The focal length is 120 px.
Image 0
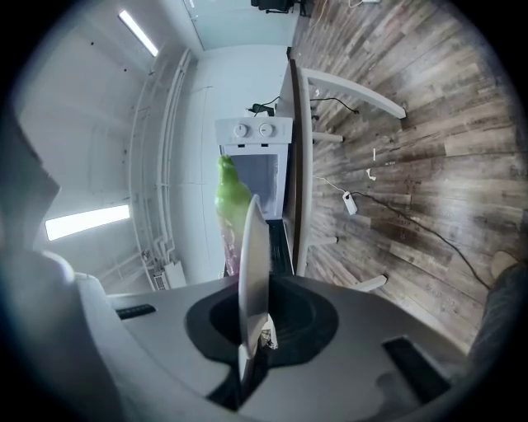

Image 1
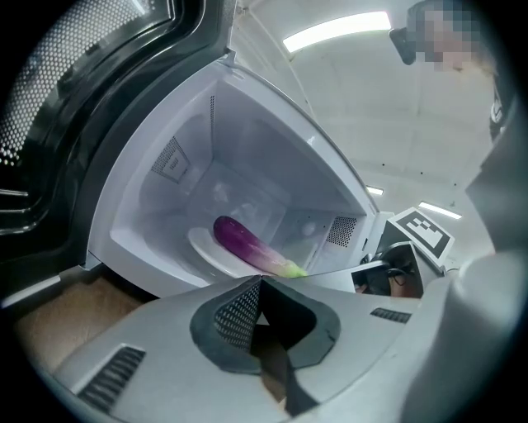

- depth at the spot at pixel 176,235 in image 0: 2.6 m
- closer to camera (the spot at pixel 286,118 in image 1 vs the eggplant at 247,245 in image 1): The spot at pixel 286,118 in image 1
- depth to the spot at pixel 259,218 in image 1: 0.4 m
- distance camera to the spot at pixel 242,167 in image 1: 0.3 m
